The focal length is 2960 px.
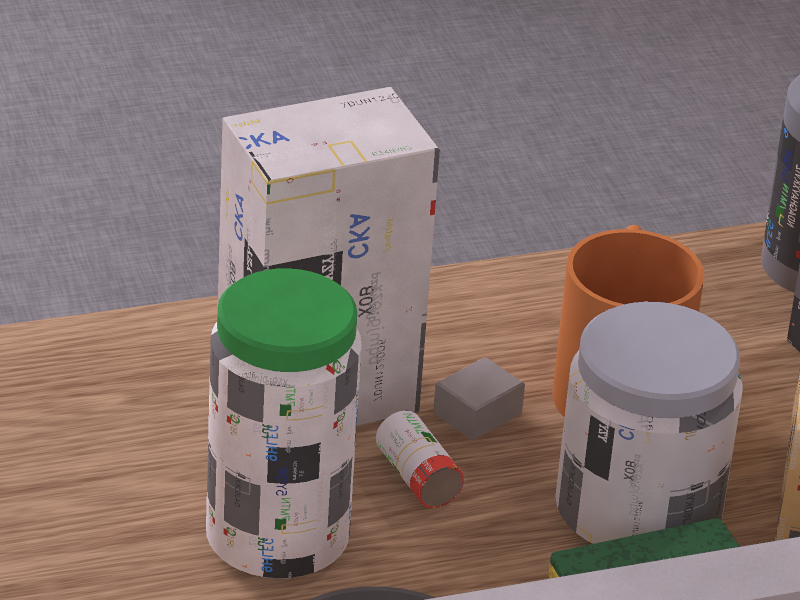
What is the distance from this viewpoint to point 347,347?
1390 mm

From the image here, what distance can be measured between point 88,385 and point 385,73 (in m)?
1.465

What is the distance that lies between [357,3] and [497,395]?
160.7cm

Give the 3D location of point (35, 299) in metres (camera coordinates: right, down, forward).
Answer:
(-0.328, 0.000, 2.660)

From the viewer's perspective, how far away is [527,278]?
1674mm

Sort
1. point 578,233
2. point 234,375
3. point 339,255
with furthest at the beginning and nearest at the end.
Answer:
1. point 578,233
2. point 339,255
3. point 234,375

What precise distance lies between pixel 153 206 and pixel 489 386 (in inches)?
50.05

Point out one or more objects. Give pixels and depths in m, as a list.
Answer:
- battery [419,459]: 1.501 m
- block [478,398]: 1.547 m

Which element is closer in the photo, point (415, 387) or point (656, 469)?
point (656, 469)

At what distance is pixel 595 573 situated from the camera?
76.9 cm

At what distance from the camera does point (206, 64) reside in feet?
9.835

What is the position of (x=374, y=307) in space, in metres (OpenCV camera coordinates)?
(-0.013, 0.004, 1.514)

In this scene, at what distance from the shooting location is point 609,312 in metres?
1.474

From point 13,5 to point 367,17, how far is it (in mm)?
368

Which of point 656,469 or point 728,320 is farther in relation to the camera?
point 728,320

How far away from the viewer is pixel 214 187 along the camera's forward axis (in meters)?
2.820

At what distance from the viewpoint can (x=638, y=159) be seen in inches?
114.25

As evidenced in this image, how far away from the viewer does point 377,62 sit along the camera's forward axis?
9.907 feet
